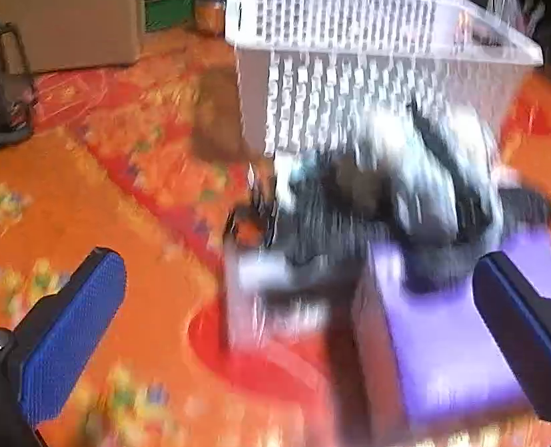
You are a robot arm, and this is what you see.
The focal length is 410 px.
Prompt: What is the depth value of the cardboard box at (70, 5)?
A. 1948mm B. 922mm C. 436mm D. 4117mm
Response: C.

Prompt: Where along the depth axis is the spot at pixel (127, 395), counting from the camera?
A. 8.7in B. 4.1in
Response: A.

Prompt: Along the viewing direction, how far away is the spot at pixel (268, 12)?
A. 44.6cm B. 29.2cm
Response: A.

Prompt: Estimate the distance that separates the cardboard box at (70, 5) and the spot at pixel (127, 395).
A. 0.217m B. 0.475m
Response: B.

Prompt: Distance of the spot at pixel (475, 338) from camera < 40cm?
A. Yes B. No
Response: A.

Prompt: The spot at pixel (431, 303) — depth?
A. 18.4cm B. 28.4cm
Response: A.

